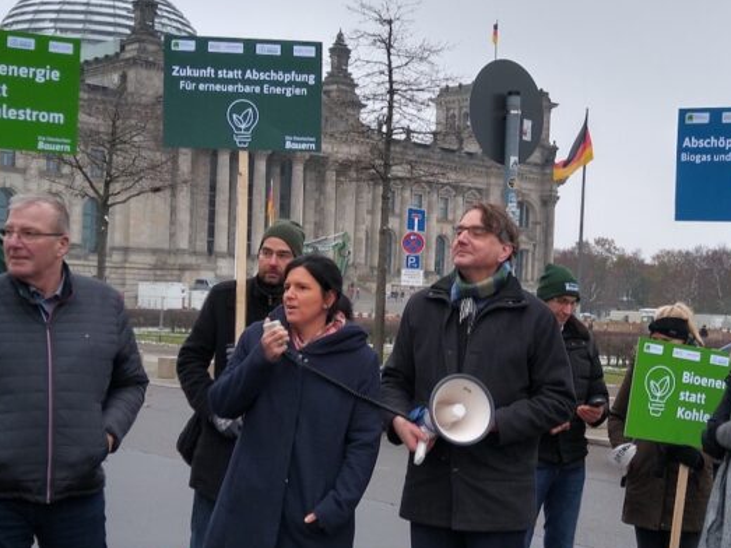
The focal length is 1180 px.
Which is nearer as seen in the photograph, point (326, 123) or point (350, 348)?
point (350, 348)

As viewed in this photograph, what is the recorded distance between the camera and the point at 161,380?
2898cm

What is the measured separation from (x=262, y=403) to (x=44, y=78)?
3364 millimetres

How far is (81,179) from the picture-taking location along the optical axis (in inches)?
2939

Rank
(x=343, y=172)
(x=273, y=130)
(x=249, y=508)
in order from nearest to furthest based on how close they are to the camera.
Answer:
(x=249, y=508)
(x=273, y=130)
(x=343, y=172)

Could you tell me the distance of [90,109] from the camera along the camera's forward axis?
75.0 meters

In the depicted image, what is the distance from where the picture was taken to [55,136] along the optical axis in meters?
7.41

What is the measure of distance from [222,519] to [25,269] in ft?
4.55

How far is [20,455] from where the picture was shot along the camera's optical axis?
5028mm

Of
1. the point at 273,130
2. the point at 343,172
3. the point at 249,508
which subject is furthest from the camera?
the point at 343,172

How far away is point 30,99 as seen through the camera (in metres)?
7.35

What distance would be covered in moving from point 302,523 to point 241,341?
85 centimetres

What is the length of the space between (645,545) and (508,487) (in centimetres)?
201

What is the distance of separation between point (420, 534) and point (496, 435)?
618mm

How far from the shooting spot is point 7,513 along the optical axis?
16.9 feet

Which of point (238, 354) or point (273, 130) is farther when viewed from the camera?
point (273, 130)

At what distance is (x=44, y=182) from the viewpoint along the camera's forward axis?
263 ft

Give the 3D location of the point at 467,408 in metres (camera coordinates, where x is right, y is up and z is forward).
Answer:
(0.45, -0.59, 5.17)

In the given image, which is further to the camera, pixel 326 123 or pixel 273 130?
pixel 326 123

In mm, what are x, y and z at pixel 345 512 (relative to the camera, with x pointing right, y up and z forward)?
(-80, -975, 4836)

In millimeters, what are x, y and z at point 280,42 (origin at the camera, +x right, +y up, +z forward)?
(-511, 1389, 7127)

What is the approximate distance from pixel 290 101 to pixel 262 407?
108 inches

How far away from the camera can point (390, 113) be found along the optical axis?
2983 cm
